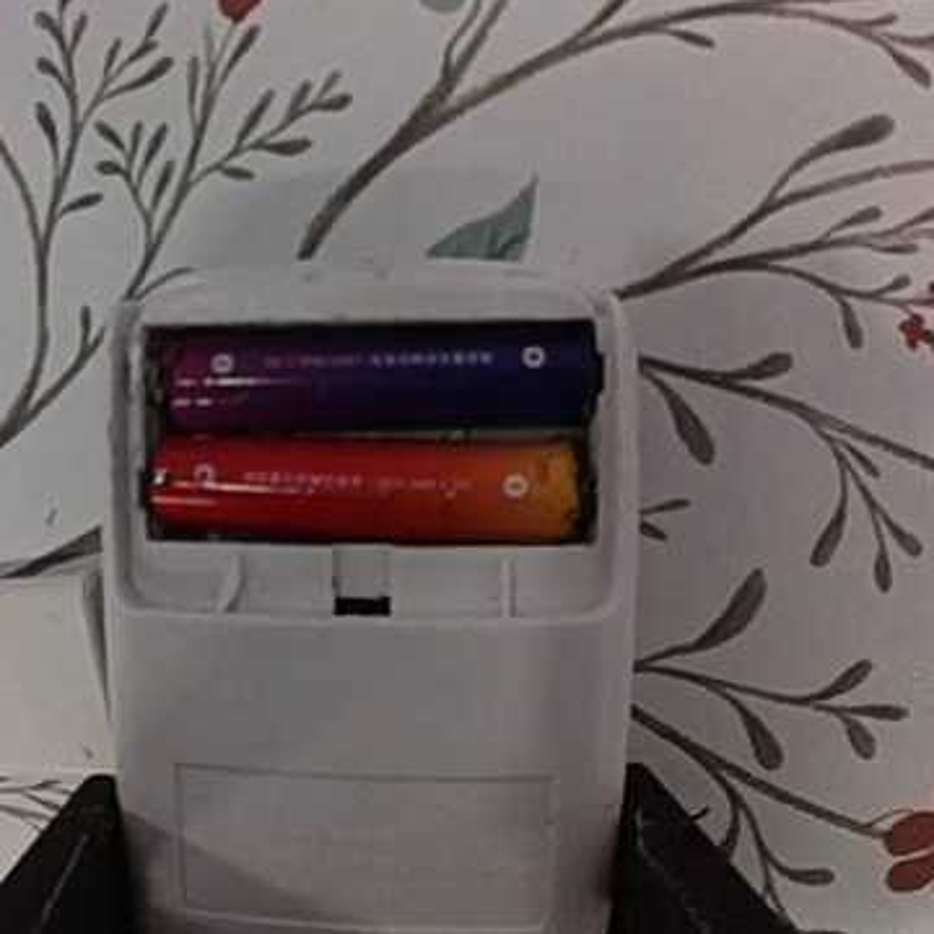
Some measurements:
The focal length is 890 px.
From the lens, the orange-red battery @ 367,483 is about 8.4 cm away.
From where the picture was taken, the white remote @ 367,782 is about 7.9 cm away.
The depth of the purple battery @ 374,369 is 8.5 cm.
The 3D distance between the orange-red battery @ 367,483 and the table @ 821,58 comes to 7.1 cm.
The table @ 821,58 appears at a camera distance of 9.0 cm.
